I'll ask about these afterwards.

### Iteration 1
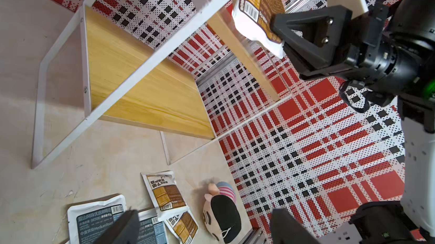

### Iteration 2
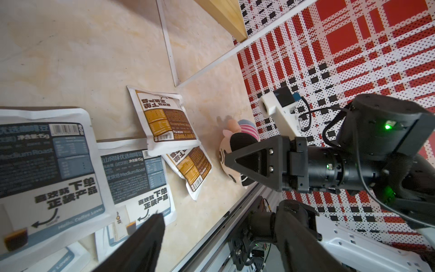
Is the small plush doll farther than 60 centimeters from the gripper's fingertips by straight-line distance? Nope.
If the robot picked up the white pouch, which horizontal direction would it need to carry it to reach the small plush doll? Right.
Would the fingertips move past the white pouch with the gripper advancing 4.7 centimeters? Yep.
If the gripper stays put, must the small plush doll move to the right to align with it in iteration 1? Nope.
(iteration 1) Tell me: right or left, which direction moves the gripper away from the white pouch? Right.
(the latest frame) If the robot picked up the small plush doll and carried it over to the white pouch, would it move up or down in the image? Down.
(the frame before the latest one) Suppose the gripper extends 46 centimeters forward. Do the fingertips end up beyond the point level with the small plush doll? Yep.
